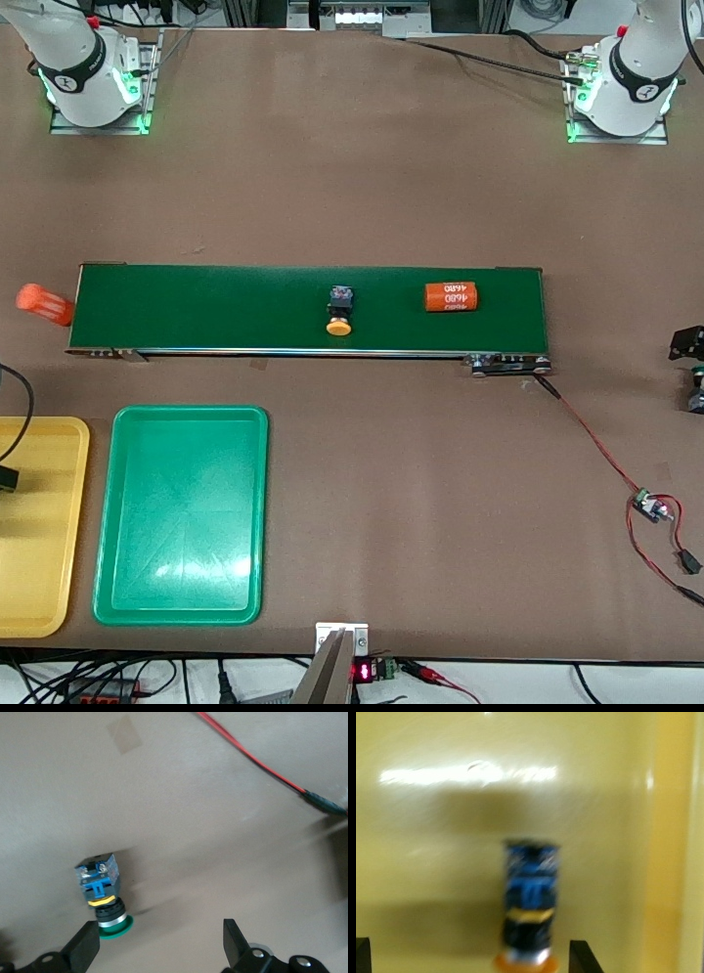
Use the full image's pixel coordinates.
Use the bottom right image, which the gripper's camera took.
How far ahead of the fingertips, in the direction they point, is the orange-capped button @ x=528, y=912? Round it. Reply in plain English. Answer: Along where the gripper points, the separation between its tips and the orange-capped button @ x=528, y=912 is 1 centimeter.
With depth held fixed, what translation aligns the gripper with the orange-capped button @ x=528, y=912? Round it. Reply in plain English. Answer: For a straight-on approach to the orange-capped button @ x=528, y=912, shift the end effector 3 centimeters right and 1 centimeter up.
